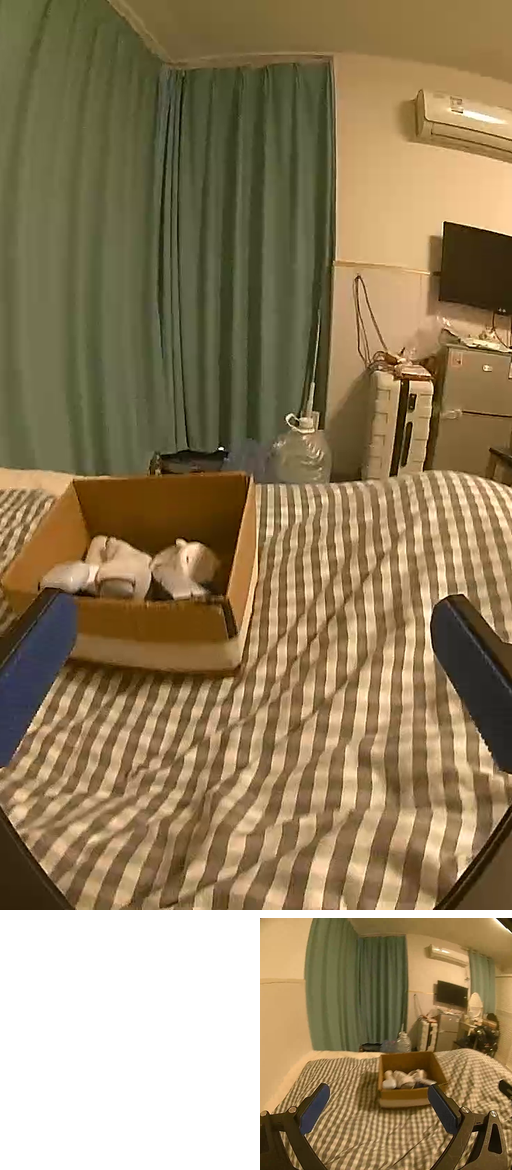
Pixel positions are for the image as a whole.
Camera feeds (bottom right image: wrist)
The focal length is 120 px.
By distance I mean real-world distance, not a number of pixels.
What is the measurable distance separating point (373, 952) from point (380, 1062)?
219.0 cm

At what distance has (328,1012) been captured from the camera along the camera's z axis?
1.008m

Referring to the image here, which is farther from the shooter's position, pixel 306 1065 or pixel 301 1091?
pixel 306 1065

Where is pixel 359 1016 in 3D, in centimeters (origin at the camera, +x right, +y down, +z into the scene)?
(-44.3, -48.1, 197.0)

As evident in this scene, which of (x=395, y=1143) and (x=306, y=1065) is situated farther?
(x=306, y=1065)

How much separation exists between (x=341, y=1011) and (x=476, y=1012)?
100.19 inches

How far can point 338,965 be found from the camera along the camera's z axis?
106.4 cm

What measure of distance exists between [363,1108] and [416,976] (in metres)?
2.236

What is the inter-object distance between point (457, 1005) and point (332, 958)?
2.253 metres

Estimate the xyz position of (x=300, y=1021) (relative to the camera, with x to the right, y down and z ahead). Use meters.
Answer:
(-0.545, -0.153, 0.610)

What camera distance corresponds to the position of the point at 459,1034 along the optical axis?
1.910 metres

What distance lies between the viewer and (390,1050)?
6.035ft

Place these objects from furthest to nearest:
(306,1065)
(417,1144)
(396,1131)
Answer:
(306,1065), (396,1131), (417,1144)

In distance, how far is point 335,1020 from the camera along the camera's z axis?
1.163 m

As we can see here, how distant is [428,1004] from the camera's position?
6.702 feet

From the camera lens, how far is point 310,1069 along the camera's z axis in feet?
1.652

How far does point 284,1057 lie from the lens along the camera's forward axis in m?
0.481
